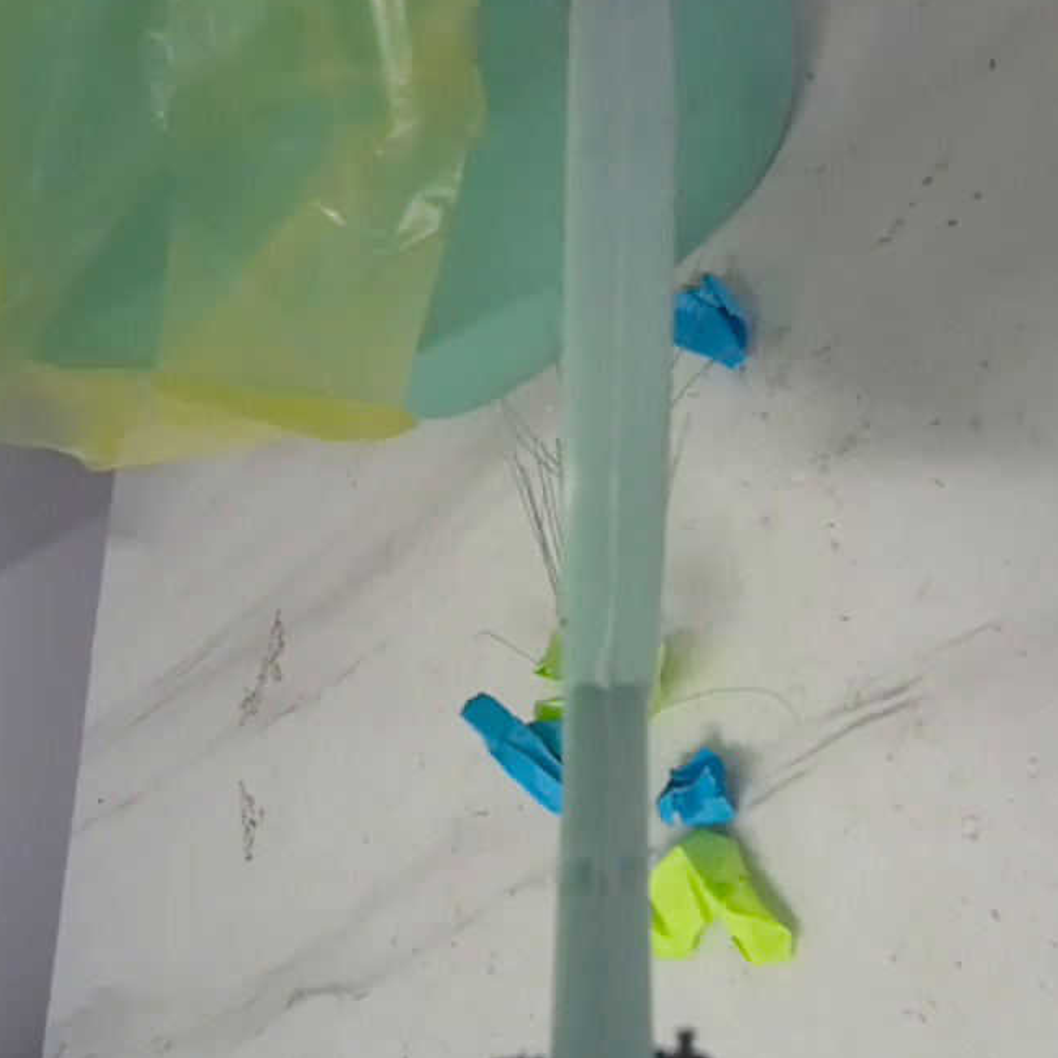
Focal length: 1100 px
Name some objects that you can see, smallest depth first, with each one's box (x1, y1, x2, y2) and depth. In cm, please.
- lime green crumpled paper: [649, 829, 795, 965], 25.8 cm
- blue crumpled paper: [656, 749, 736, 829], 26.7 cm
- blue crumpled paper: [461, 693, 563, 814], 28.2 cm

